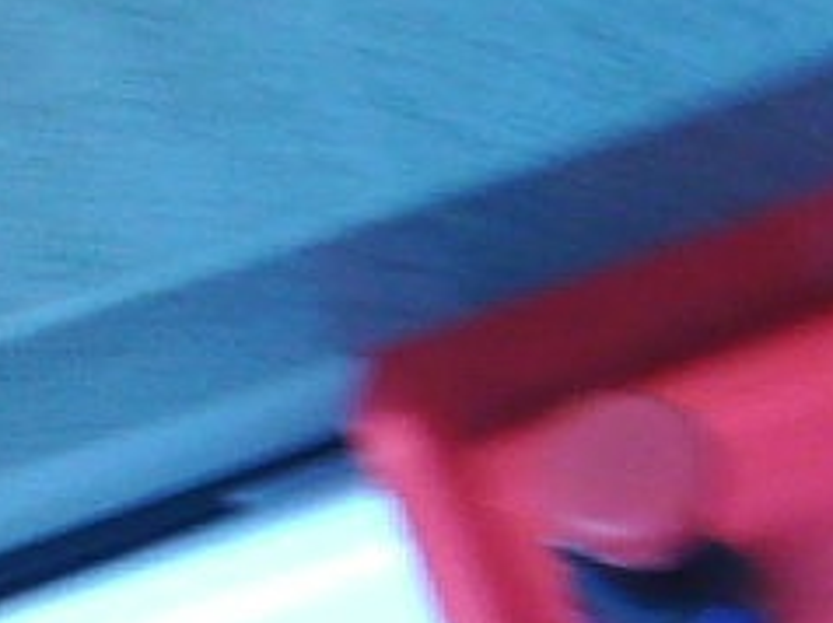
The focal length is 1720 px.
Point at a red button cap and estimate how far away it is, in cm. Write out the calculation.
Location: (631, 456)
Edge pixels: (542, 463), (707, 494)
Size in the image = √((707 - 542)² + (494 - 463)²) = 168 px
Physical size ≈ 3.4 cm
Distance = focal length · physical size / size in the image = 1720 · 3.4 / 168 = 34.8 cm
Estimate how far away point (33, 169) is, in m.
0.386
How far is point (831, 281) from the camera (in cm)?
44.4
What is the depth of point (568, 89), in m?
0.380
